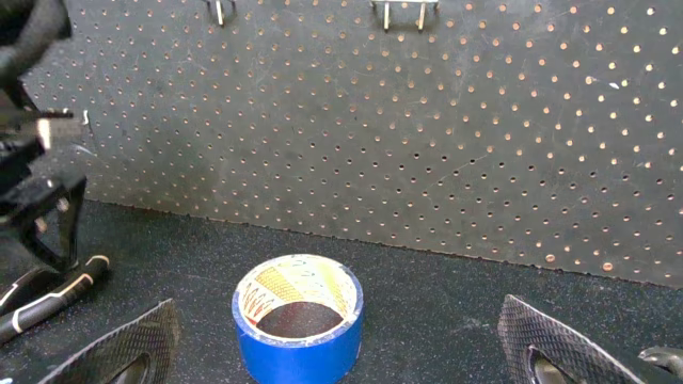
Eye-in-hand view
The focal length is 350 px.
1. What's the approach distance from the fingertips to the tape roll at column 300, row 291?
The tape roll at column 300, row 291: 14.9 centimetres.
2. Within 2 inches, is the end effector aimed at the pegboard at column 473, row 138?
no
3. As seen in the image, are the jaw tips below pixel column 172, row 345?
No.
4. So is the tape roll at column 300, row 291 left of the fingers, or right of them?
That's left.
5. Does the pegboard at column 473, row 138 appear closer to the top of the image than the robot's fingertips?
Yes.
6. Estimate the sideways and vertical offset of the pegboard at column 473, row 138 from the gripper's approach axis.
The in-plane displacement from the gripper axis to the pegboard at column 473, row 138 amounts to 11.6 centimetres to the right and 2.9 centimetres down.
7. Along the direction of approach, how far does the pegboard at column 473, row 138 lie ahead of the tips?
23.0 centimetres ahead.
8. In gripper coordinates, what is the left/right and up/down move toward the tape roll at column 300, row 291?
You'd move 3.6 centimetres to the left and 13.9 centimetres down.
